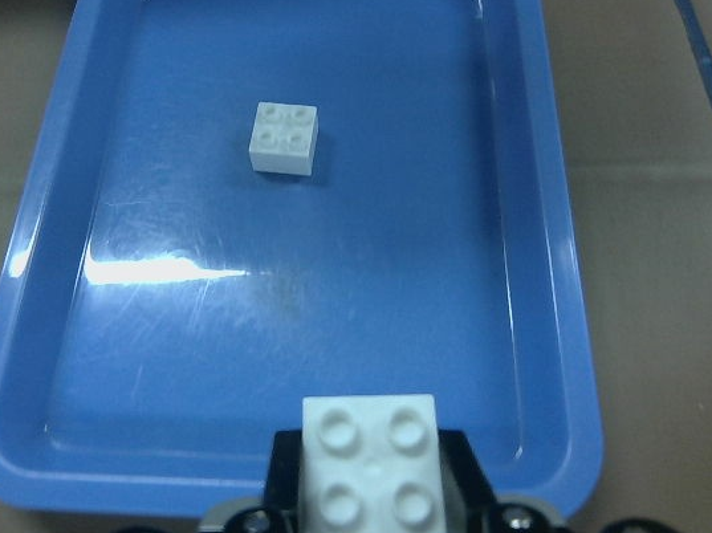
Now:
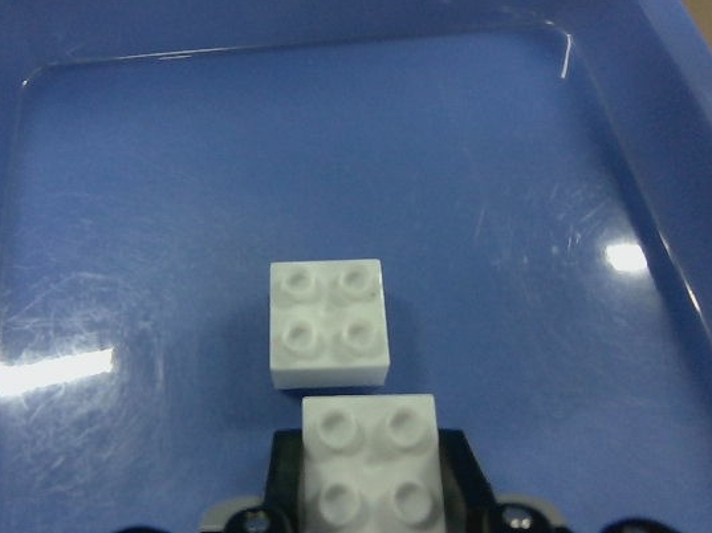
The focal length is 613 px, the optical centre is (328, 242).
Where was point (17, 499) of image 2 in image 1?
[119, 201]
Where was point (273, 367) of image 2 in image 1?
[251, 151]
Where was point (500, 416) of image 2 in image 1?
[367, 198]
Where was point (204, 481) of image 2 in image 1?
[210, 206]
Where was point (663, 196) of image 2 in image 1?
[498, 98]
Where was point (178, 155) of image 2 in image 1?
[224, 46]
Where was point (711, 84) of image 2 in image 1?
[531, 31]
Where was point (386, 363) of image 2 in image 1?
[306, 157]
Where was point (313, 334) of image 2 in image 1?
[272, 137]
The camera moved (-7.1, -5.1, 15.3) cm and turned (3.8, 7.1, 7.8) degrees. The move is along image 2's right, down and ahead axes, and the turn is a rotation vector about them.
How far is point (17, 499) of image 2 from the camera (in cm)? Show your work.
Match in image 1: (119, 201)
Lens distortion: small
With the camera's turn undone = (119, 201) rotated by (-3.8, -7.1, -7.8) degrees = (29, 276)
Disparity in y = 276 − 499 = -223 px
Pixels from centre = 276 − 242 = 34 px
Depth = (focal length × move down − pixels from centre × move ahead) / disparity = (613 × (-5.1) − 34 × 15.3) / (-223) = (-3126.3 − 520.2) / (-223) = -3646.5 / (-223) = 16.4 cm
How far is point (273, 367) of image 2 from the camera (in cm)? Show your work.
Match in image 1: (251, 151)
Lens distortion: small
With the camera's turn undone = (251, 151) rotated by (-3.8, -7.1, -7.8) degrees = (164, 207)
Disparity in y = 207 − 367 = -160 px
Pixels from centre = 207 − 242 = -35 px
Depth = (focal length × move down − pixels from centre × move ahead) / disparity = (613 × (-5.1) − (-35) × 15.3) / (-160) = (-3126.3 − (-535.5)) / (-160) = -2590.8 / (-160) = 16.2 cm
